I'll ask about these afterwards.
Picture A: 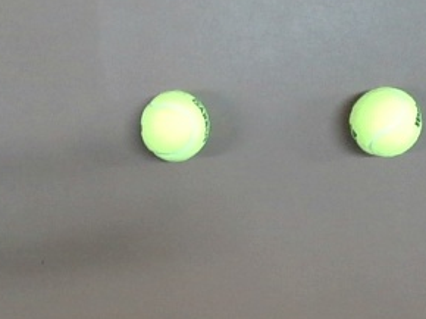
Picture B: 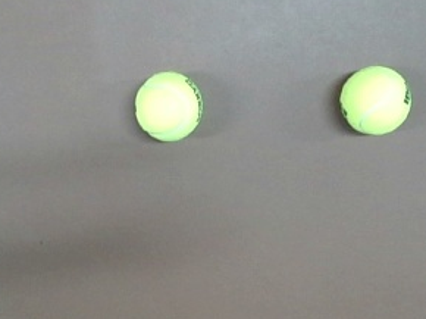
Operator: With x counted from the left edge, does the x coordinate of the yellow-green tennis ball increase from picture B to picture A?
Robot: No
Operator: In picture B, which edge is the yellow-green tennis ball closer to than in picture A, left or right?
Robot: Right
